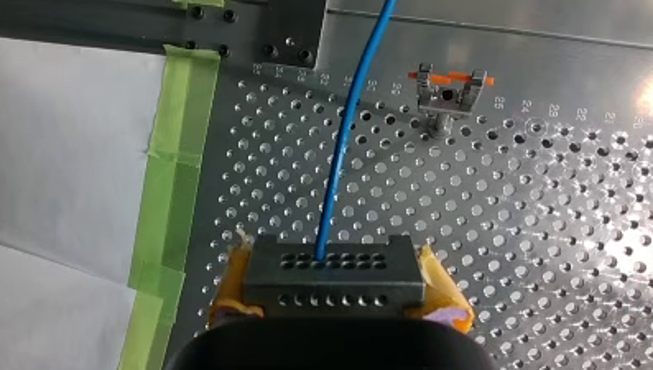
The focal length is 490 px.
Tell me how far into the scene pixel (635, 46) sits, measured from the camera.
Its depth is about 15 inches.
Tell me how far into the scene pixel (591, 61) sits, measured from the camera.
Its depth is about 15 inches.
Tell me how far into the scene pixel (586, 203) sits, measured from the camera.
Its depth is about 15 inches.
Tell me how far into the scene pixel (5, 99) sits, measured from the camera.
Its depth is about 19 inches.
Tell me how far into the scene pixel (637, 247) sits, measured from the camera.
Its depth is about 14 inches.
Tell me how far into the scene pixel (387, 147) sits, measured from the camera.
Its depth is about 16 inches.
